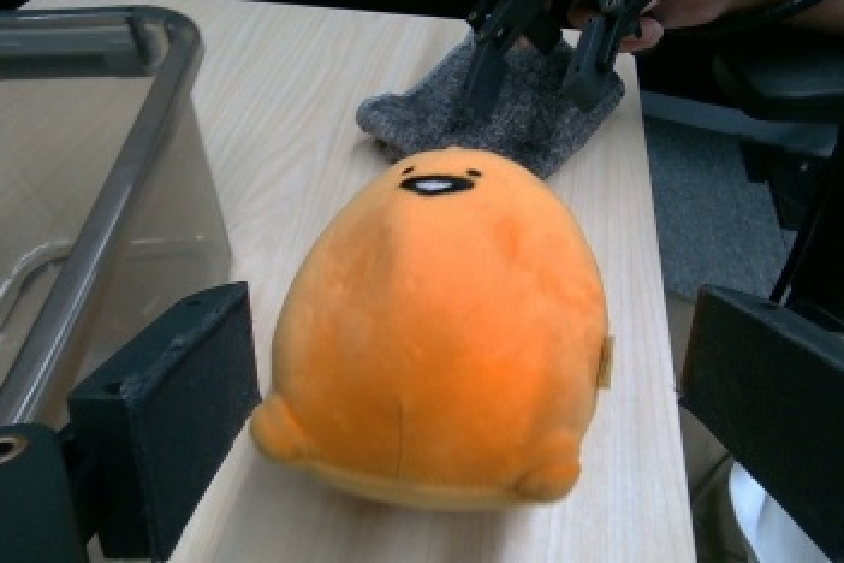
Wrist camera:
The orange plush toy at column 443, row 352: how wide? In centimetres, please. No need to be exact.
Around 12cm

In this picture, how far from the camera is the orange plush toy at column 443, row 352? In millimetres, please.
Around 157mm

